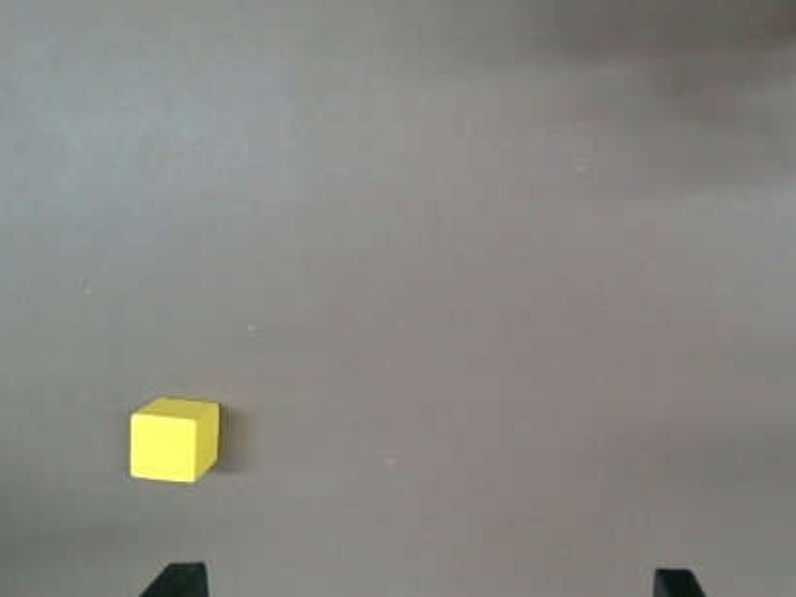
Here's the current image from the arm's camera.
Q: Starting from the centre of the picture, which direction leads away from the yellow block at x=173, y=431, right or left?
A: right
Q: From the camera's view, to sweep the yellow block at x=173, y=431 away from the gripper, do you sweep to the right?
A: no
